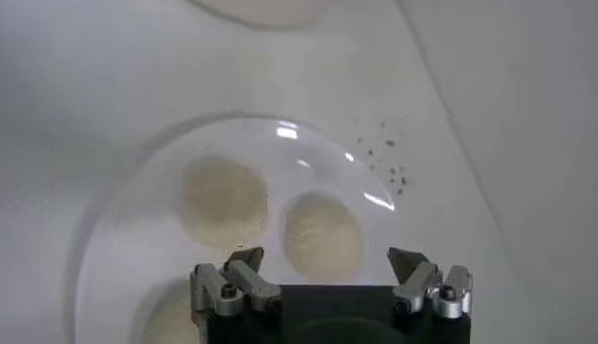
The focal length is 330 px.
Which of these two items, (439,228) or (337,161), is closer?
(337,161)

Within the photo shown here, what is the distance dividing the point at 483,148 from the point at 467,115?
56 millimetres

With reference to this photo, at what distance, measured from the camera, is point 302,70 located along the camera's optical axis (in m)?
0.409

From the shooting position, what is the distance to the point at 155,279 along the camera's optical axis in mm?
277

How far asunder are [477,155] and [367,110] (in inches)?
7.61

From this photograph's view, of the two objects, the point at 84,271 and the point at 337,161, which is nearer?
the point at 84,271

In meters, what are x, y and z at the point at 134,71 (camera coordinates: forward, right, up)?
(0.332, -0.162, 0.099)

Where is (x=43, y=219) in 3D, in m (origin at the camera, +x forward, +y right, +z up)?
(0.267, -0.202, -0.038)

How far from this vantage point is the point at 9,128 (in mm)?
278

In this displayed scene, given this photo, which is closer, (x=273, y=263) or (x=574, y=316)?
(x=273, y=263)

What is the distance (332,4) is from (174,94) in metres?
0.264

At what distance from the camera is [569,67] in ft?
1.248

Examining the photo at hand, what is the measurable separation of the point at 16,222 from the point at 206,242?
0.466 feet

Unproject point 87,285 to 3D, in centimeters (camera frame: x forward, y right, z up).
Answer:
(25.1, -15.9, -8.6)

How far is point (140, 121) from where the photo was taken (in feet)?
1.043

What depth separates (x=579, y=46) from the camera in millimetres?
371

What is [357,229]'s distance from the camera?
36.4 cm

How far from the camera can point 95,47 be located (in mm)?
324

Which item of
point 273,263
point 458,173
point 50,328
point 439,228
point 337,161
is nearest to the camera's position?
point 50,328

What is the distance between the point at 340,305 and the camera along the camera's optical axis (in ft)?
0.489

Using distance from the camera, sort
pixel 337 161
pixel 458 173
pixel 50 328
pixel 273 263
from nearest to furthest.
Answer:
pixel 50 328 → pixel 273 263 → pixel 337 161 → pixel 458 173

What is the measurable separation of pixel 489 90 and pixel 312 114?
0.281 m
